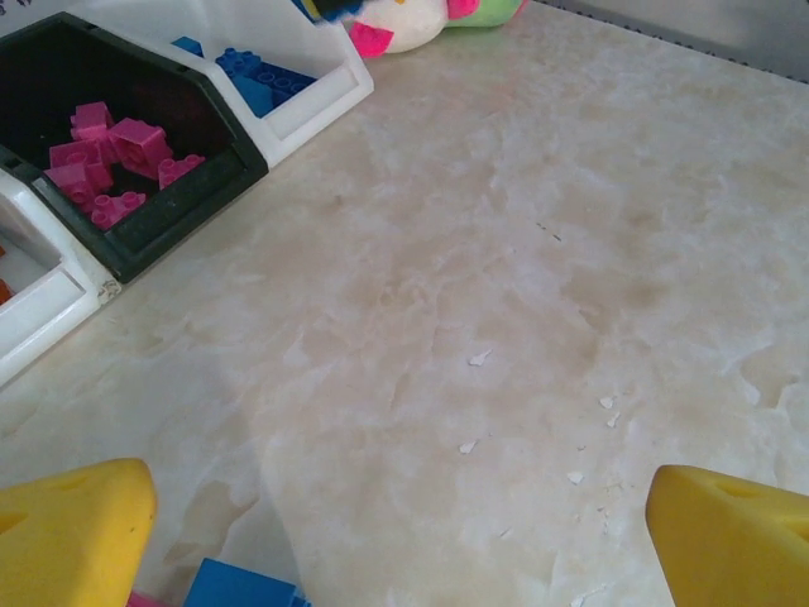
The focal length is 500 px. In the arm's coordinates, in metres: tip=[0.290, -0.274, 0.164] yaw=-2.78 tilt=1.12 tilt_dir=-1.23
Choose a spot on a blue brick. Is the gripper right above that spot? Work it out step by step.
Blue brick: at (220, 584)
Going straight down, the gripper lands at: (384, 602)
Offset right in the image ≈ -0.063 m
Offset up in the image ≈ 0.001 m
Image right, in the arm's axes = (cos(yaw), sin(yaw)) = (cos(-2.78), sin(-2.78)) = (-0.935, -0.354)
Image up, in the arm's axes = (-sin(yaw), cos(yaw)) = (0.354, -0.935)
Move = offset right · image right + offset up · image up = -0.063 · (-0.935, -0.354) + 0.001 · (0.354, -0.935) = (0.059, 0.021) m
Goal = tip + move = (0.290, -0.274) + (0.059, 0.021) = (0.349, -0.253) m
Distance to move = √(0.059² + 0.021²) = 0.063 m
Lined up (within 0.02 m)? 0.063 ≥ 0.02, so no
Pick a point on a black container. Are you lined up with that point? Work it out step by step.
Black container: at (63, 63)
Going straight down, the gripper lands at: (384, 602)
Offset right in the image ≈ -0.235 m
Offset up in the image ≈ 0.318 m
Image right, in the arm's axes = (cos(yaw), sin(yaw)) = (cos(-2.78), sin(-2.78)) = (-0.935, -0.354)
Image up, in the arm's axes = (-sin(yaw), cos(yaw)) = (0.354, -0.935)
Move = offset right · image right + offset up · image up = -0.235 · (-0.935, -0.354) + 0.318 · (0.354, -0.935) = (0.332, -0.214) m
Goal = tip + move = (0.290, -0.274) + (0.332, -0.214) = (0.622, -0.488) m
Distance to move = √(0.332² + (-0.214)²) = 0.395 m
Lined up (within 0.02 m)? 0.395 ≥ 0.02, so no
